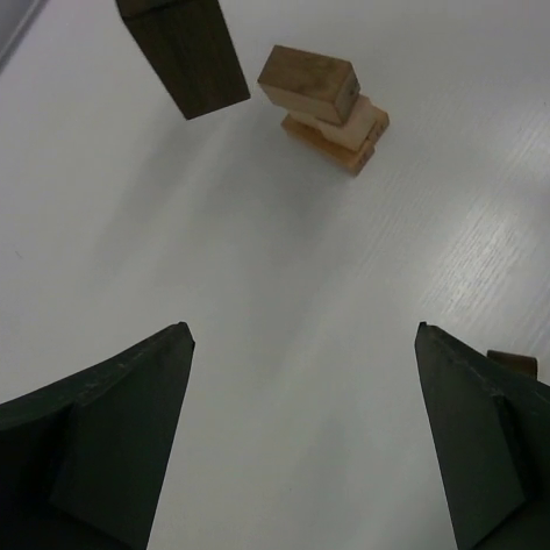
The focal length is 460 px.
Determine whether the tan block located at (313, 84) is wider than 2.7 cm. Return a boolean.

True

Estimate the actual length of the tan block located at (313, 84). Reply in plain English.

Roughly 6.4 cm.

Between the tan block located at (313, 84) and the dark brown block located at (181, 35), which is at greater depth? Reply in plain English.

The tan block.

